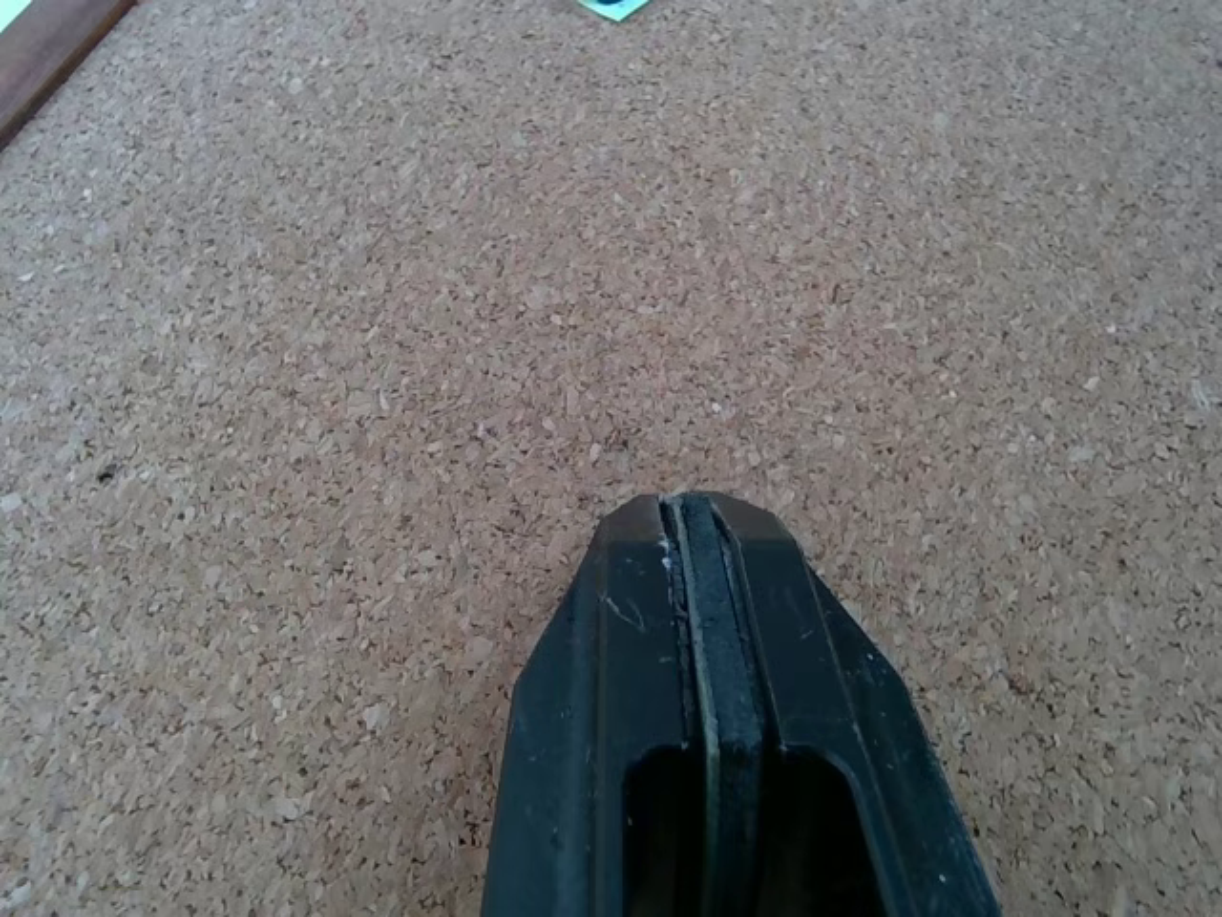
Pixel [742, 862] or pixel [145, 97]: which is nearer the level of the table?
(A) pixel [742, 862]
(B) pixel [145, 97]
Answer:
B
